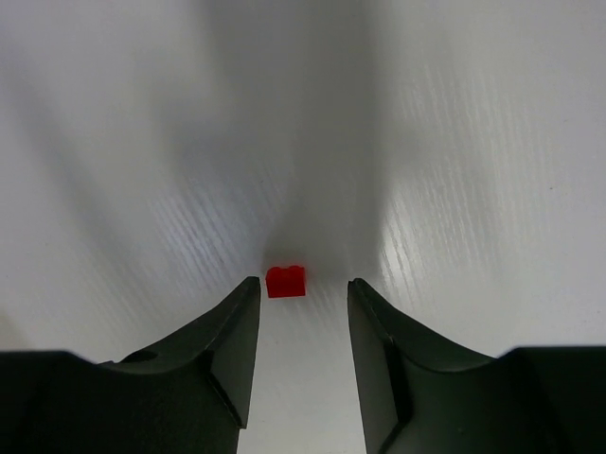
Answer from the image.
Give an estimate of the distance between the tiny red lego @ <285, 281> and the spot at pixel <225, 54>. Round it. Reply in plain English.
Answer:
Straight-line distance, the tiny red lego @ <285, 281> to the spot at pixel <225, 54>: 0.09 meters.
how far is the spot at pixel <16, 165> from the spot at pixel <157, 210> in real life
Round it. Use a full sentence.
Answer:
The spot at pixel <157, 210> and the spot at pixel <16, 165> are 0.06 meters apart.
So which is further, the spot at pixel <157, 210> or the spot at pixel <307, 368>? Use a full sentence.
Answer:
Of the spot at pixel <157, 210> and the spot at pixel <307, 368>, the one farther from the camera is the spot at pixel <307, 368>.
